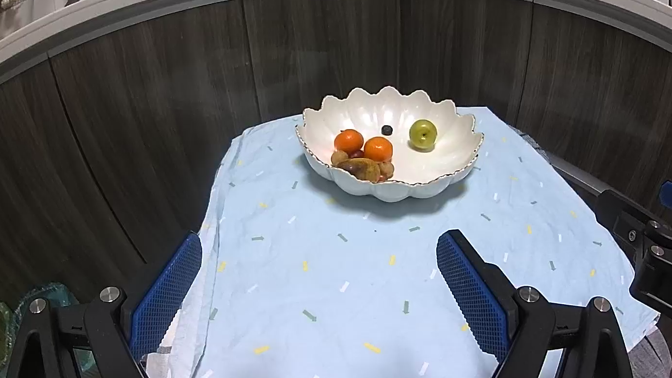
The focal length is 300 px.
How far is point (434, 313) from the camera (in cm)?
24.3
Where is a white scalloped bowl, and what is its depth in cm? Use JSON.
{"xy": [449, 129], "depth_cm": 47.9}
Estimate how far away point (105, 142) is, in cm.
48.0
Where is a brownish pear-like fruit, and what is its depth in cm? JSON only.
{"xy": [361, 168], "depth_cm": 35.8}
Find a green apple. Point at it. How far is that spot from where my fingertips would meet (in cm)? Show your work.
Where the fingertips would meet: pixel (317, 225), depth ≈ 13.1 cm
Green apple: pixel (423, 134), depth ≈ 45.9 cm
Forward = object depth - fingertip depth = 45.9 - 13.1 = 32.8 cm
Right of the fingertips ≈ 17.0 cm
Down from the fingertips ≈ -5.7 cm
Straight-line distance = √(forward² + right² + down²) = √(32.8² + 17.0² + (-5.7)²) = 37.4 cm
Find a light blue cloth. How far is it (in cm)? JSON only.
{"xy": [347, 304], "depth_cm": 26.6}
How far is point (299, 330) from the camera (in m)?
0.243
